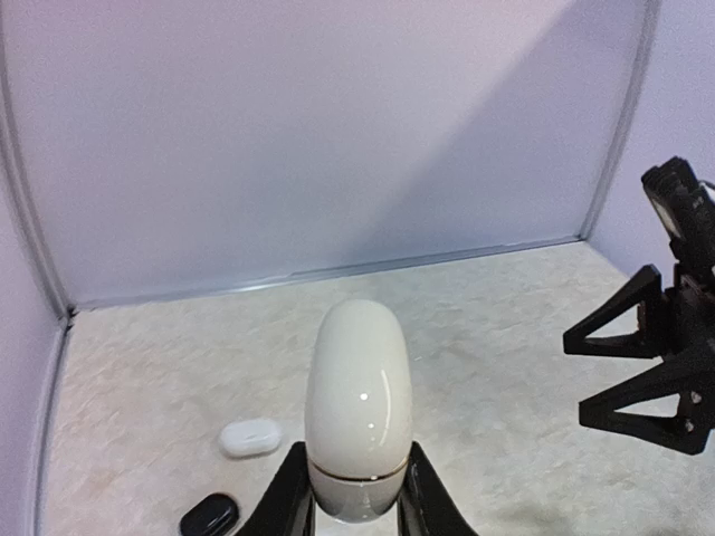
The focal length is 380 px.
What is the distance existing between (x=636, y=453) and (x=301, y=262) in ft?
1.991

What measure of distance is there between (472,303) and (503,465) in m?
0.295

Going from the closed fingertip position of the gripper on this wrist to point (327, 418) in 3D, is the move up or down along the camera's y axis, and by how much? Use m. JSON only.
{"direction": "up", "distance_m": 0.021}

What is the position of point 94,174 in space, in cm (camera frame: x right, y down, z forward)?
(-35.9, -12.2, 43.3)

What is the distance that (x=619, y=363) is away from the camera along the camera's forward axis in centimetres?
51.5

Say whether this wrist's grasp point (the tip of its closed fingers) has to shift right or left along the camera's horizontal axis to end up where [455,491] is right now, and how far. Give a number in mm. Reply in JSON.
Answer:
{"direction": "right", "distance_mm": 108}

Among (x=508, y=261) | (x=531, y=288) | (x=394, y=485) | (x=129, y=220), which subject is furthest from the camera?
(x=508, y=261)

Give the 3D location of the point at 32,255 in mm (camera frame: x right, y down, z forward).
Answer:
(-481, -12, 430)

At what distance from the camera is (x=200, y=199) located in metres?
0.518

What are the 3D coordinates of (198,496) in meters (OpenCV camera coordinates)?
(-0.159, 0.238, 0.316)

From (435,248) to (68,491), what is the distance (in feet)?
2.345

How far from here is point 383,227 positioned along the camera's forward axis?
668mm

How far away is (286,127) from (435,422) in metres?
0.434

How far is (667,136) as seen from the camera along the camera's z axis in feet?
2.072

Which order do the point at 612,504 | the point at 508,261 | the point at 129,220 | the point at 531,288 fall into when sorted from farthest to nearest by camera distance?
the point at 508,261
the point at 531,288
the point at 129,220
the point at 612,504

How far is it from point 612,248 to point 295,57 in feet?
2.865

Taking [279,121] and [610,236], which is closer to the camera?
[279,121]

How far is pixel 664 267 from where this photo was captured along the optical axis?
68.9 cm

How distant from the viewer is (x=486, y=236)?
779 millimetres

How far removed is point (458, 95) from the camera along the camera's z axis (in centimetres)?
56.6

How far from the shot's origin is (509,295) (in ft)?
2.109

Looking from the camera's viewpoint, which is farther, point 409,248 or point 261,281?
point 409,248

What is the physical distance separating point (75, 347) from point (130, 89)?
1.197ft

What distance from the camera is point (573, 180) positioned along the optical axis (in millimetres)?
788

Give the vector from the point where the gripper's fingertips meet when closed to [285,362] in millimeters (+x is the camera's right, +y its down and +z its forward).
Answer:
(-90, 77, 388)

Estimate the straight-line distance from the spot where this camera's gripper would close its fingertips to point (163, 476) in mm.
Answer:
354
